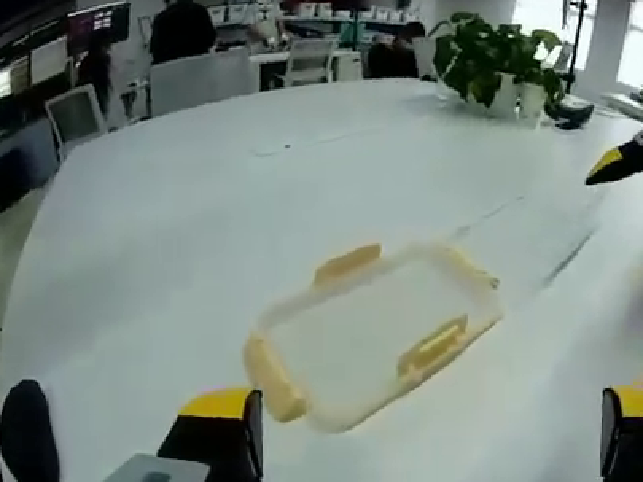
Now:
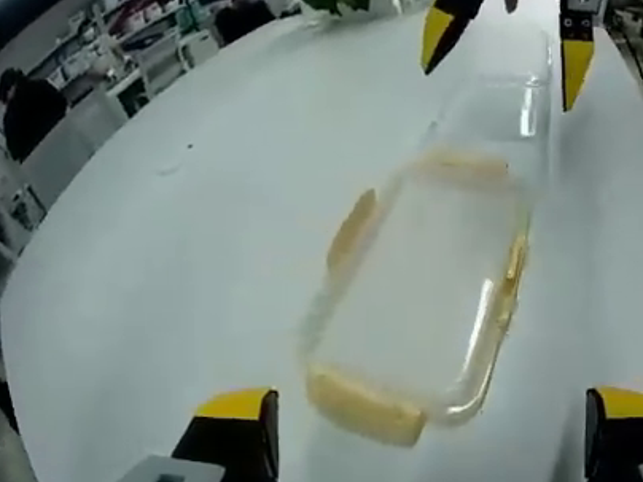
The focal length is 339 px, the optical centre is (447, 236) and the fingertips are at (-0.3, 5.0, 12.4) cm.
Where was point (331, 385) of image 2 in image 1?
[260, 349]
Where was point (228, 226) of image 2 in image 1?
[275, 218]
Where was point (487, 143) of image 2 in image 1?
[498, 258]
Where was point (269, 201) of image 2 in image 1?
[314, 217]
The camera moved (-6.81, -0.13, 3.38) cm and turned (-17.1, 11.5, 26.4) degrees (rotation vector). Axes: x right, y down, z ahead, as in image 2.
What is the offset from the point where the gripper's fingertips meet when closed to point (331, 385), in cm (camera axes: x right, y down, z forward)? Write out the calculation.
Match in image 1: (260, 349)
Lens distortion: too large to triangulate
Depth ~ 16.3 cm
Right of the camera ~ -6.3 cm
Down from the camera ~ 8.1 cm
From the fingertips = (right, down, depth) - fingertips = (-6.3, 8.1, 16.3) - (-0.3, 5.0, 12.4) = (-6.0, 3.1, 3.9) cm
Between the fingers? no
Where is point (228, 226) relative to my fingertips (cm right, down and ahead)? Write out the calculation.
Match in image 1: (275, 218)
Lens distortion: too large to triangulate
Depth ~ 25.4 cm
Right of the camera ~ -19.4 cm
Down from the camera ~ -0.9 cm
From the fingertips = (right, down, depth) - fingertips = (-19.4, -0.9, 25.4) - (-0.3, 5.0, 12.4) = (-19.1, -5.9, 13.0) cm
Between the fingers? no
